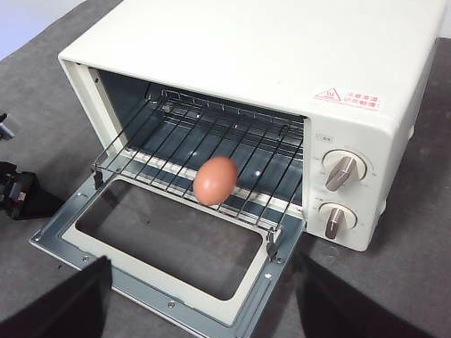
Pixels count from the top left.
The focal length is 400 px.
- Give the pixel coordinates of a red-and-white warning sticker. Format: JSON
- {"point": [348, 97]}
